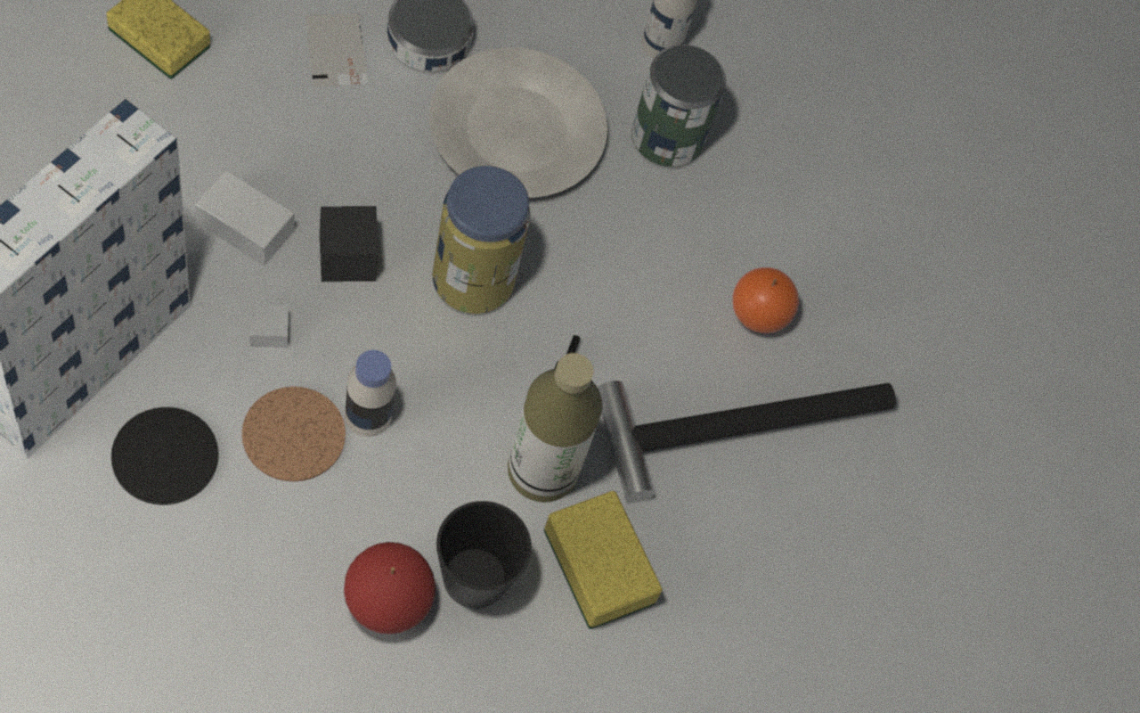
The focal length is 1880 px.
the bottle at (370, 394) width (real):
0.04 m
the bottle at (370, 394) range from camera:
1.62 m
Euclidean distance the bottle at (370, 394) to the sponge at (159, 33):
0.46 m
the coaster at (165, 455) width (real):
0.09 m
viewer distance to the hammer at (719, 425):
1.71 m
